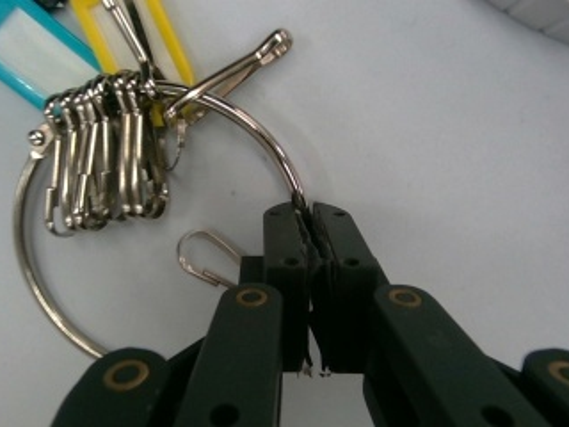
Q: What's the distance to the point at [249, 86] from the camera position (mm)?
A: Around 106mm.
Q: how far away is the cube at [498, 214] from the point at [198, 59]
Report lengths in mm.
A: I can't answer that: there isn't a cube in the photo.
